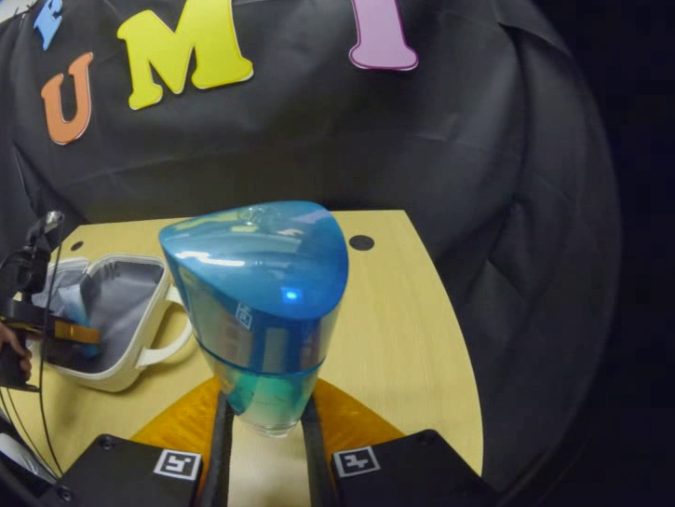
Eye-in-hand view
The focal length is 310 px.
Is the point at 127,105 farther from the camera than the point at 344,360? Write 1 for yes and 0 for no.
1

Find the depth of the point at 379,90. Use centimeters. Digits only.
63.9

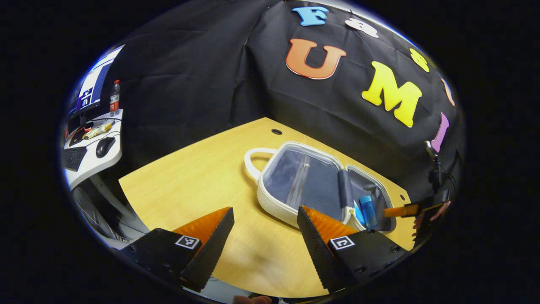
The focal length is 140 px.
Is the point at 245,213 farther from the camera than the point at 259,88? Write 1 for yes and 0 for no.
0

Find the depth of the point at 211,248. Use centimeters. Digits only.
6.6

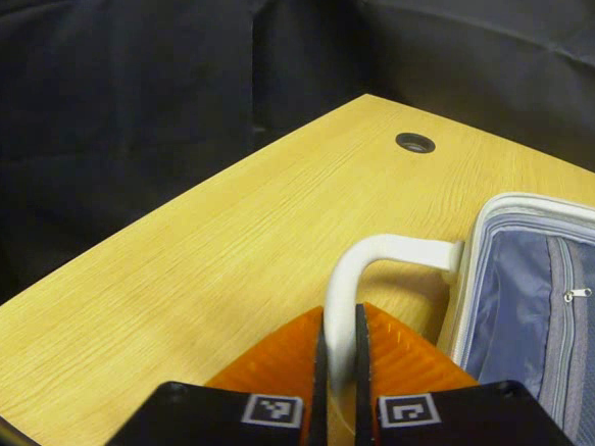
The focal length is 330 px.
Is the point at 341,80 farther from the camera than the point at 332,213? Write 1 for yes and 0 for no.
1

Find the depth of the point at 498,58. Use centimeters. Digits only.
34.2

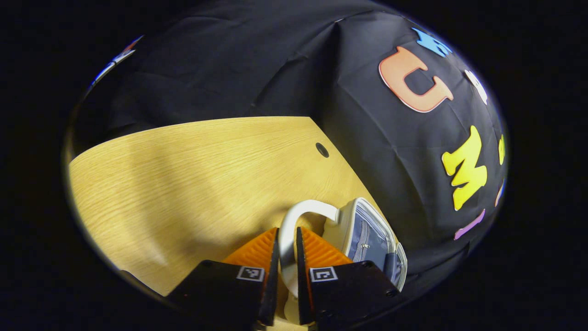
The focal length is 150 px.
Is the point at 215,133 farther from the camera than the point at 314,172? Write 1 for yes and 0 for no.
0

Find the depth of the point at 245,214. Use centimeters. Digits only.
14.0

